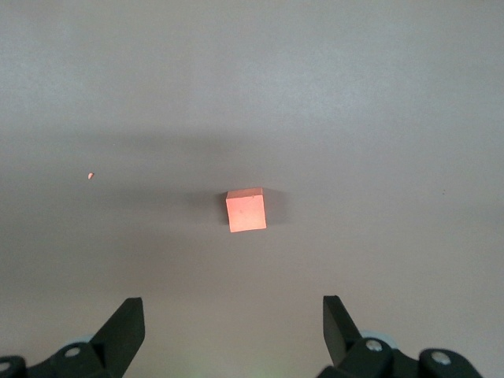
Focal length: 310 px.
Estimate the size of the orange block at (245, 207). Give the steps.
Actual size: about 7.5 cm
Opposite edges: (243, 189), (248, 230)
Size in pixels = sqrt((248 - 243)^2 + (230 - 189)^2) = 41 px
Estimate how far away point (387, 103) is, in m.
0.520
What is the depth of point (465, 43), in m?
0.493
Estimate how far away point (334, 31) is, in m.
0.493
